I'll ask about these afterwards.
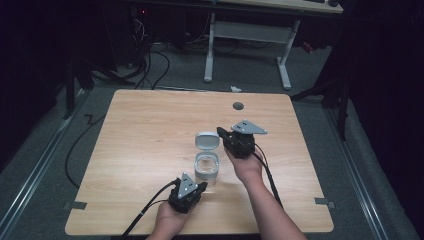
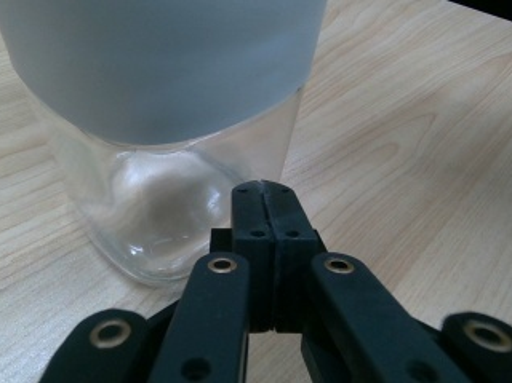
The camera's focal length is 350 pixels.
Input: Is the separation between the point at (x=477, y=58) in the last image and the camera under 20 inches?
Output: Yes
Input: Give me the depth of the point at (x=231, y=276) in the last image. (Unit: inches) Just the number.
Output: 2.7
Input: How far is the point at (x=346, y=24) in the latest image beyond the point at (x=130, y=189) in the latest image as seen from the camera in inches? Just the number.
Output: 6.5
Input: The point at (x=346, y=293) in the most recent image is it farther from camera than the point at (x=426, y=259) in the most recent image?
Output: No
